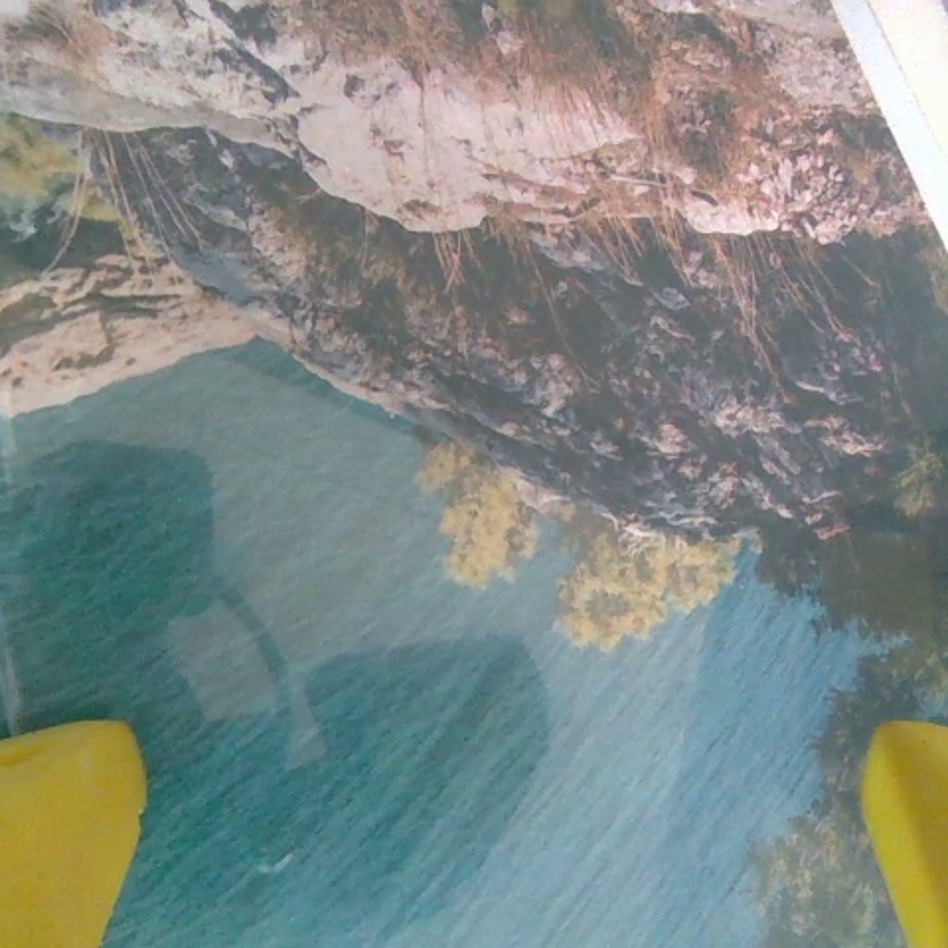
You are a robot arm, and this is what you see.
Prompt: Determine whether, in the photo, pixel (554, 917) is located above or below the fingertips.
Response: below

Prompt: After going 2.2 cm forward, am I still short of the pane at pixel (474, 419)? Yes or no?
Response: yes

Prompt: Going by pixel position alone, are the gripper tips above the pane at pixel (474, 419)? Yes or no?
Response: no

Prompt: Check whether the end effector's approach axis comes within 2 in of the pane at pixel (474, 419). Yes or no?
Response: yes

